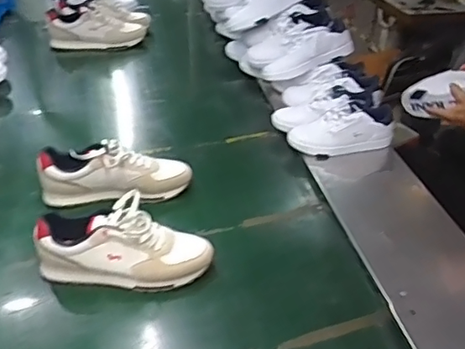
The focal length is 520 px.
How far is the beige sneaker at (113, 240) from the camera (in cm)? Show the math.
Edges: (33, 231), (214, 250)
Actual span across the view ≈ 33.2 cm
Span in the image = √((214 − 33)² + (250 − 231)²) = 182 px
Depth = focal length × actual span ÷ span in the image = 520 × 33.2 ÷ 182 = 94.9 cm
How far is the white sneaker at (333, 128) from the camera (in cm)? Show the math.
Edges: (286, 137), (393, 120)
Actual span across the view ≈ 27.1 cm
Span in the image = √((393 − 286)² + (137 − 120)²) = 108 px
Depth = focal length × actual span ÷ span in the image = 520 × 27.1 ÷ 108 = 130.5 cm
